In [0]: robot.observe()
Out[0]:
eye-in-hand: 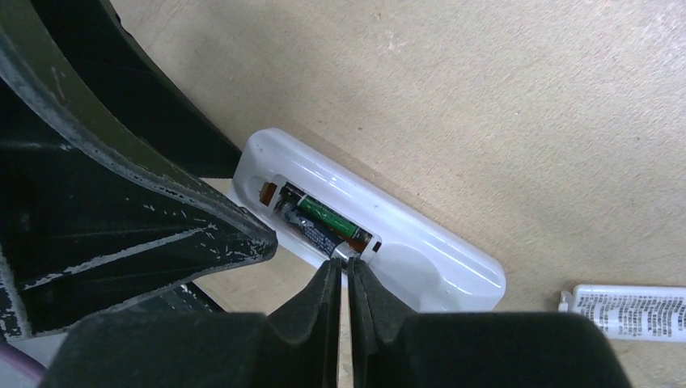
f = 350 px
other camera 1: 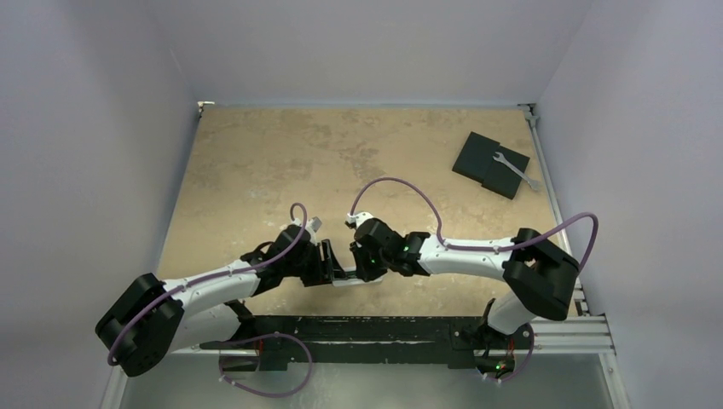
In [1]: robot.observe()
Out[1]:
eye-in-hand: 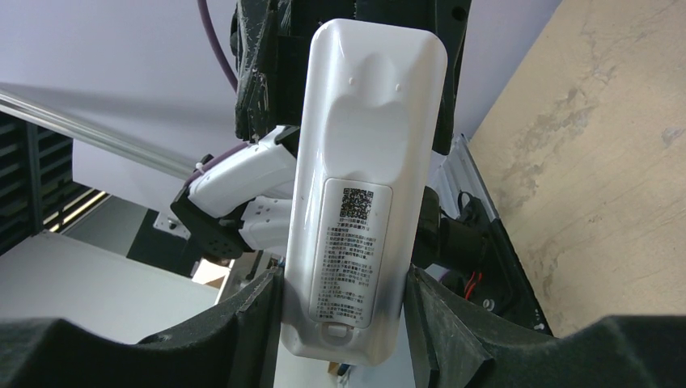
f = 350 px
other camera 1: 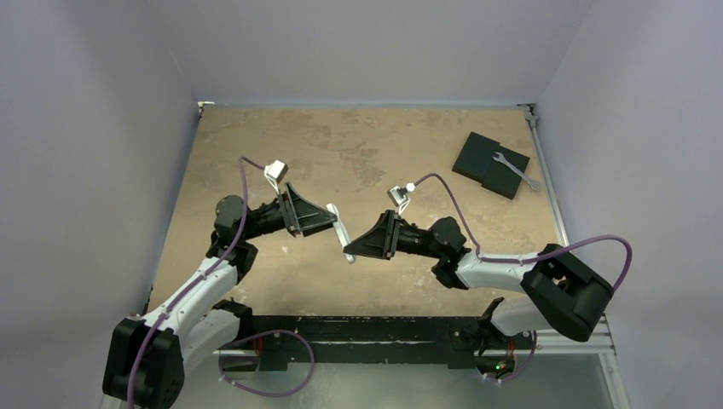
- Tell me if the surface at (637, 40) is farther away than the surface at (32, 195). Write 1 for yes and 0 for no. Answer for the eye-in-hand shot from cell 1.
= 0
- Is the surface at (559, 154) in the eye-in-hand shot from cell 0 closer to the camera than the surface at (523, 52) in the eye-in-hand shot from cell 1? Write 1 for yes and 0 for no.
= 1
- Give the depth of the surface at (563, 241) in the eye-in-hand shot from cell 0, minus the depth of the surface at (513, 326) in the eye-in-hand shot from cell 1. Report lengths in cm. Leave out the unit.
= 7.6
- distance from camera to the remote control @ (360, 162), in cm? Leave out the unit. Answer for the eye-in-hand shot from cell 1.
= 12.0
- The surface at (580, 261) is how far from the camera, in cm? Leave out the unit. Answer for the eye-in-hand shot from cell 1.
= 31.9
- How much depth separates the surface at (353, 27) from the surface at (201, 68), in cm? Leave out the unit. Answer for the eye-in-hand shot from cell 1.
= 51.4
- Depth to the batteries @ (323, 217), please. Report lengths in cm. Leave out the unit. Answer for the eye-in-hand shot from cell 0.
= 15.8
